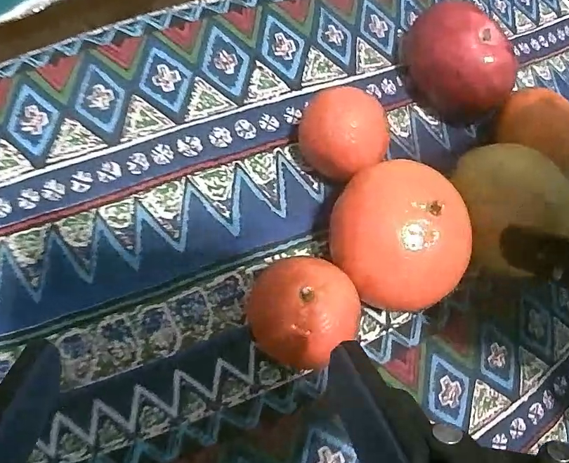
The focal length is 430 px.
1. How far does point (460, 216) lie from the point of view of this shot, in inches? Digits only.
7
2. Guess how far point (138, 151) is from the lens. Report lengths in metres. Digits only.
0.20
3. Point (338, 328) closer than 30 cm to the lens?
yes
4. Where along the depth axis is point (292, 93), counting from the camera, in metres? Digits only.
0.23
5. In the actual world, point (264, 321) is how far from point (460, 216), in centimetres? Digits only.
9
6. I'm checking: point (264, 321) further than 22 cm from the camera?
no
